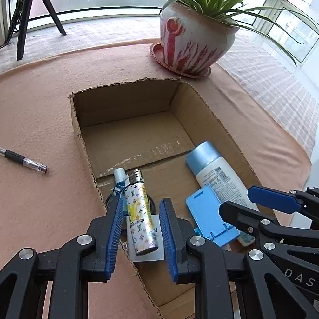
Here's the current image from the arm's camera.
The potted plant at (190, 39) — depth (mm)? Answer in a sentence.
It's roughly 301 mm from the lens.
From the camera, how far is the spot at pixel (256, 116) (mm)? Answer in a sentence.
The depth is 406 mm.
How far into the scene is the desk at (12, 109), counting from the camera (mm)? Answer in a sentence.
Its depth is about 228 mm.
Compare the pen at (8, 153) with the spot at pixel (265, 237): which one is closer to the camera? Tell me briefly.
The spot at pixel (265, 237), it seems.
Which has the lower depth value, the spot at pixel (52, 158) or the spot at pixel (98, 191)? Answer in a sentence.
The spot at pixel (98, 191) is in front.
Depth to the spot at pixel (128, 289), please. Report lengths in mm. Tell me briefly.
172 mm from the camera.
